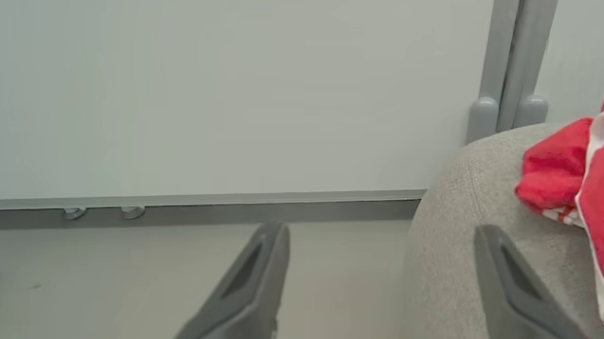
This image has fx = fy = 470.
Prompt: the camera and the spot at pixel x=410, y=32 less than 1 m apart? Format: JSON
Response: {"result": true}

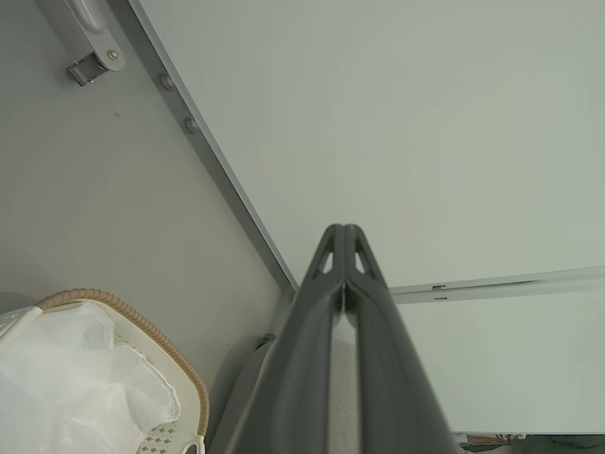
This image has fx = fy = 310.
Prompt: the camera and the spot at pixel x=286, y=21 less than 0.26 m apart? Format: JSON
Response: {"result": false}

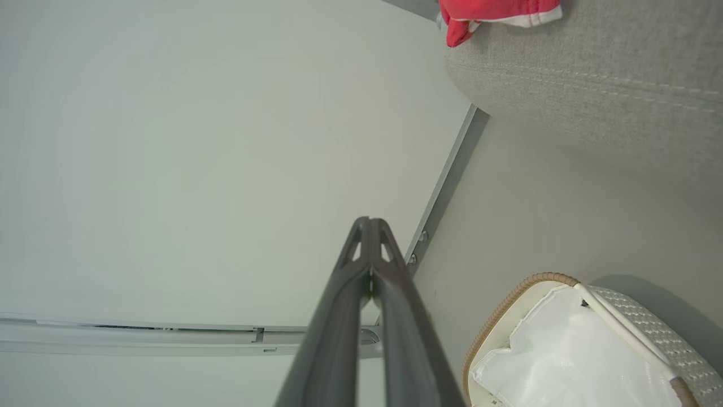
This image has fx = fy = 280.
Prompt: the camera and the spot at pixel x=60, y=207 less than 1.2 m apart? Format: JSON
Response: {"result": true}

